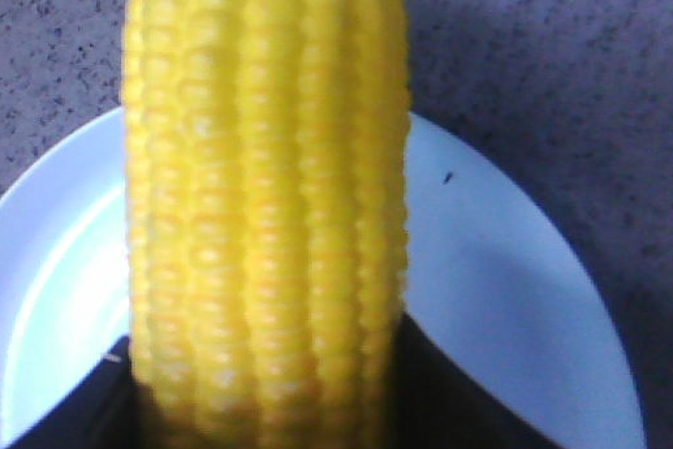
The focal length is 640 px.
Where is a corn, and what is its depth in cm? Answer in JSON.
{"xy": [264, 89], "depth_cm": 9.1}
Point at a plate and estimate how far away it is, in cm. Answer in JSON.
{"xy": [501, 293], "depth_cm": 16.7}
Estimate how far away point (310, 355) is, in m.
0.092
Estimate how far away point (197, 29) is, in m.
0.092
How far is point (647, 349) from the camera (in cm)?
16.7
